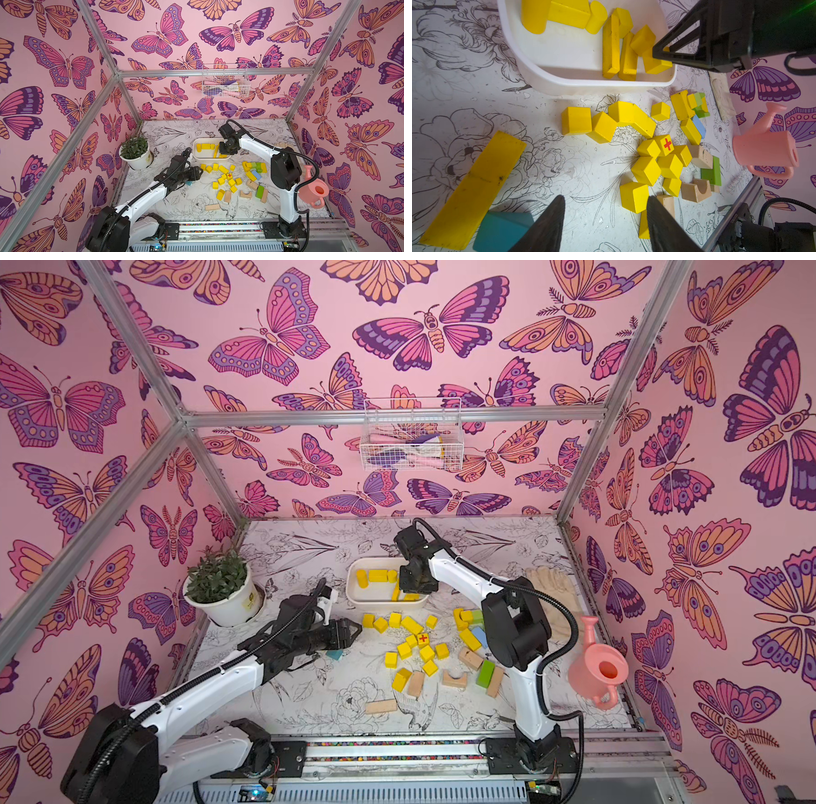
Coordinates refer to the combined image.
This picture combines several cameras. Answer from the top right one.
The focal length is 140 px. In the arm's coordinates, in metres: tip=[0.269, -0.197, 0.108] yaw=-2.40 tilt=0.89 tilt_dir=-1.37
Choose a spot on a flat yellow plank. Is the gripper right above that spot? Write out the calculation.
Flat yellow plank: pixel (473, 187)
Where the gripper would land: (564, 185)
Offset right in the image ≈ -0.084 m
Offset up in the image ≈ 0.005 m
Image right, in the arm's axes = (cos(yaw), sin(yaw)) = (cos(-2.40), sin(-2.40)) = (-0.737, -0.675)
Image up, in the arm's axes = (-sin(yaw), cos(yaw)) = (0.675, -0.737)
Move = offset right · image right + offset up · image up = -0.084 · (-0.737, -0.675) + 0.005 · (0.675, -0.737) = (0.065, 0.053) m
New position = tip + move = (0.269, -0.197) + (0.065, 0.053) = (0.334, -0.144) m
Length of the move = √(0.065² + 0.053²) = 0.084 m
Lined up (within 0.02 m)? 0.084 ≥ 0.02, so no
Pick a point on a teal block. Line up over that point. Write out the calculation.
Teal block: pixel (504, 229)
Where the gripper would land: (564, 185)
Offset right in the image ≈ -0.057 m
Offset up in the image ≈ -0.029 m
Image right, in the arm's axes = (cos(yaw), sin(yaw)) = (cos(-2.40), sin(-2.40)) = (-0.737, -0.675)
Image up, in the arm's axes = (-sin(yaw), cos(yaw)) = (0.675, -0.737)
Move = offset right · image right + offset up · image up = -0.057 · (-0.737, -0.675) + (-0.029) · (0.675, -0.737) = (0.022, 0.060) m
New position = tip + move = (0.269, -0.197) + (0.022, 0.060) = (0.291, -0.137) m
Length of the move = √(0.022² + 0.060²) = 0.064 m
Lined up to begin with (within 0.02 m)? 0.064 ≥ 0.02, so no
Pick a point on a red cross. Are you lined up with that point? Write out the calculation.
Red cross: pixel (667, 144)
Where the gripper would land: (564, 185)
Offset right in the image ≈ 0.165 m
Offset up in the image ≈ 0.055 m
Image right, in the arm's axes = (cos(yaw), sin(yaw)) = (cos(-2.40), sin(-2.40)) = (-0.737, -0.675)
Image up, in the arm's axes = (-sin(yaw), cos(yaw)) = (0.675, -0.737)
Move = offset right · image right + offset up · image up = 0.165 · (-0.737, -0.675) + 0.055 · (0.675, -0.737) = (-0.084, -0.152) m
New position = tip + move = (0.269, -0.197) + (-0.084, -0.152) = (0.185, -0.349) m
Length of the move = √((-0.084)² + (-0.152)²) = 0.174 m
Lined up (within 0.02 m)? 0.174 ≥ 0.02, so no
